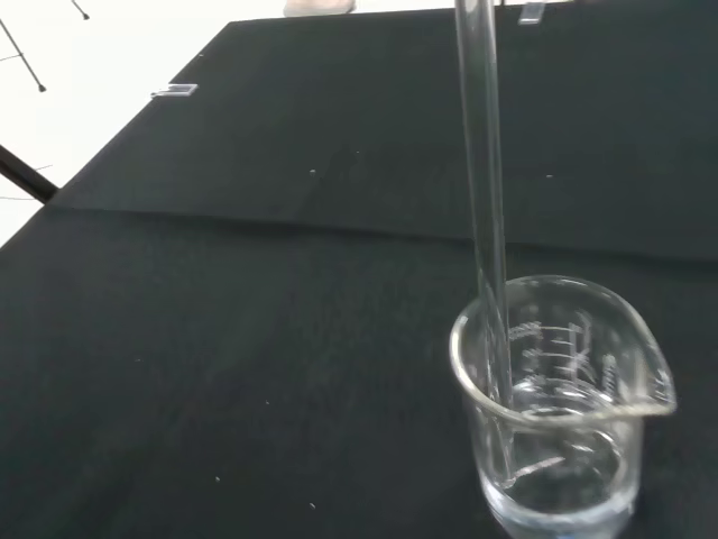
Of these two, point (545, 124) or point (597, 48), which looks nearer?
point (545, 124)

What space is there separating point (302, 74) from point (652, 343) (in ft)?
1.62

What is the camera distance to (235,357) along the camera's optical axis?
15.81 inches

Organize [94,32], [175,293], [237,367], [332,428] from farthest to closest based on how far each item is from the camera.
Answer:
[94,32]
[175,293]
[237,367]
[332,428]

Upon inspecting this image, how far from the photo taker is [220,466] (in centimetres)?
34.9

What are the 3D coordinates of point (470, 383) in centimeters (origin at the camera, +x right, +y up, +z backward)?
(3.7, -3.8, -23.3)

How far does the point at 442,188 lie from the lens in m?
0.48

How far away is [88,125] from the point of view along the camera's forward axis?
244.7cm

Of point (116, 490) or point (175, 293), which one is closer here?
point (116, 490)

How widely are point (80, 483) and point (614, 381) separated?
26.9 centimetres

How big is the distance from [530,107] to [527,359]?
0.974ft

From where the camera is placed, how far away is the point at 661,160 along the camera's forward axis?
451mm

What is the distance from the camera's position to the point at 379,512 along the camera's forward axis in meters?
0.31

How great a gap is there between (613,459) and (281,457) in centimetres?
15.7

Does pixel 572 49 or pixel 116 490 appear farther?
pixel 572 49

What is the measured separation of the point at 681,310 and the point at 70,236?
0.43 meters

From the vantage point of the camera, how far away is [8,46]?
3.17 metres

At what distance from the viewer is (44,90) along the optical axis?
2.75 metres

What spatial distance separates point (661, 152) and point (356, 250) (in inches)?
8.37

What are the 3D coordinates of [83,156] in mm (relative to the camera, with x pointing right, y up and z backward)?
(-920, 377, -2280)

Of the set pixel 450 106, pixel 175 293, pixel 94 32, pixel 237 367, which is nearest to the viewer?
pixel 237 367

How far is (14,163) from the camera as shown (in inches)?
23.06

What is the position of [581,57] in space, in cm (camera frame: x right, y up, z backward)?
(18.0, 17.5, -56.7)
